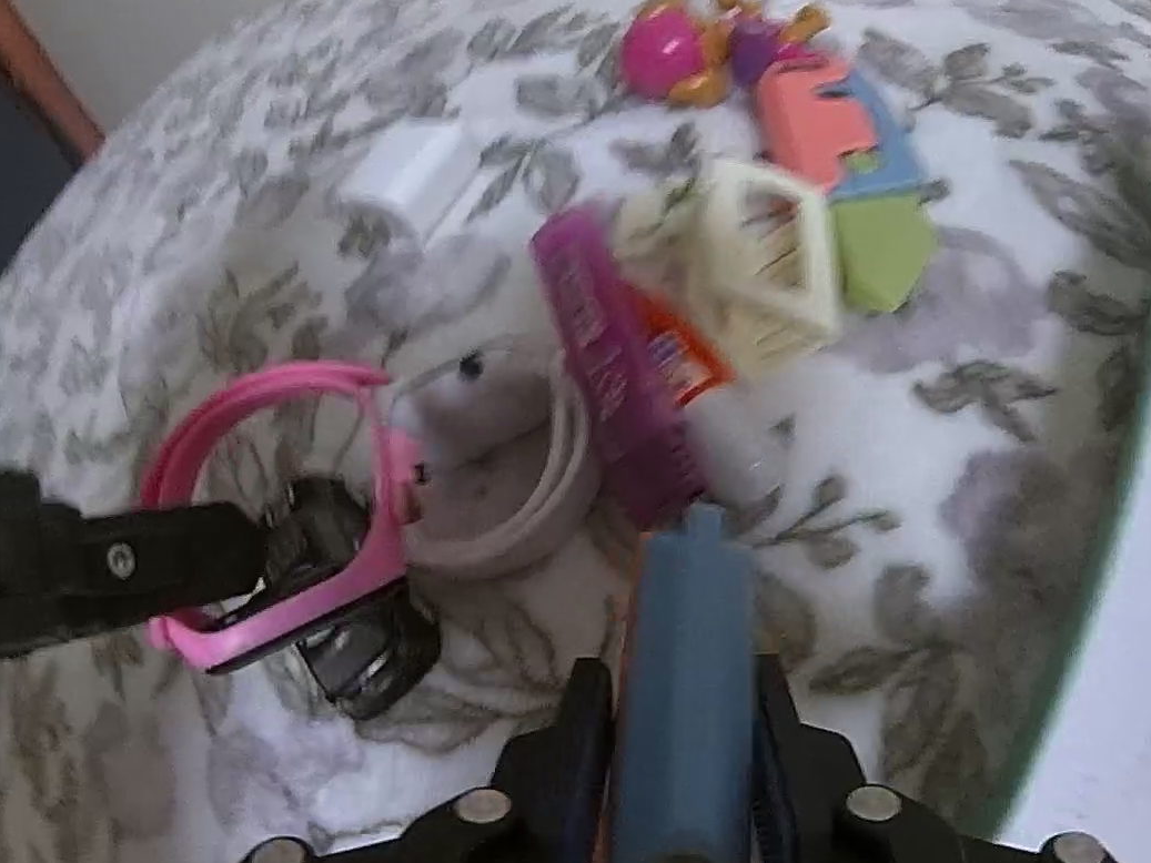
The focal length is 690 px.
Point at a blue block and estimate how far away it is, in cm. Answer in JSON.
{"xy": [676, 860], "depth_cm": 8.4}
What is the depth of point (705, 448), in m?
0.149
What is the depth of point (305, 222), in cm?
25.4
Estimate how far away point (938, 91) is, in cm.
20.6
